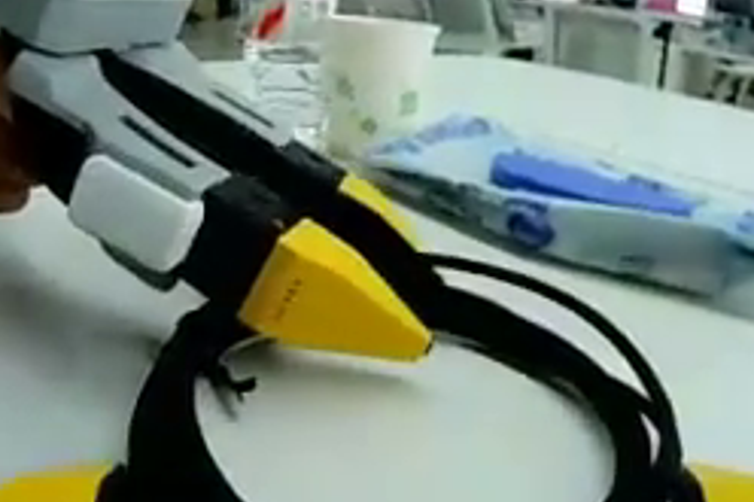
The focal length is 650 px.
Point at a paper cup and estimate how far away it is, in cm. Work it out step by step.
Pixel: (375, 56)
Opposite edges: (323, 86), (424, 86)
Size in the image = 424 − 323 = 101 px
Actual size ≈ 6.1 cm
Depth = focal length × actual size / size in the image = 650 × 6.1 / 101 = 39.3 cm
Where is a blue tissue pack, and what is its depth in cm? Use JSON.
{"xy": [570, 208], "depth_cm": 27.1}
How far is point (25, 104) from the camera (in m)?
0.157
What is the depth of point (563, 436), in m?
0.162
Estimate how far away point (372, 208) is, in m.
0.209
